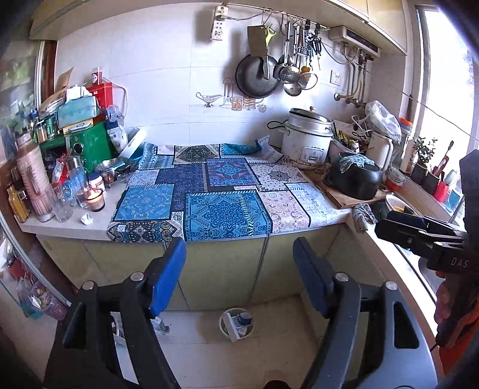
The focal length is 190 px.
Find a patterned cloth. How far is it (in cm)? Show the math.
Pixel: (220, 215)
Opposite edges: (185, 217), (266, 213)
Apparent size = √((266 - 185)² + (217 - 213)²) = 81 px
Actual size ≈ 24.9 cm
Distance from the camera = focal length · actual size / apparent size = 190 · 24.9 / 81 = 58.4 cm
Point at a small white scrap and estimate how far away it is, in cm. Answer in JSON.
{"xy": [87, 219], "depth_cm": 42.6}
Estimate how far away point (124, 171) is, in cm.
62.0
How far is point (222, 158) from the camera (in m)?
0.90
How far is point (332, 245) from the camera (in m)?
0.72
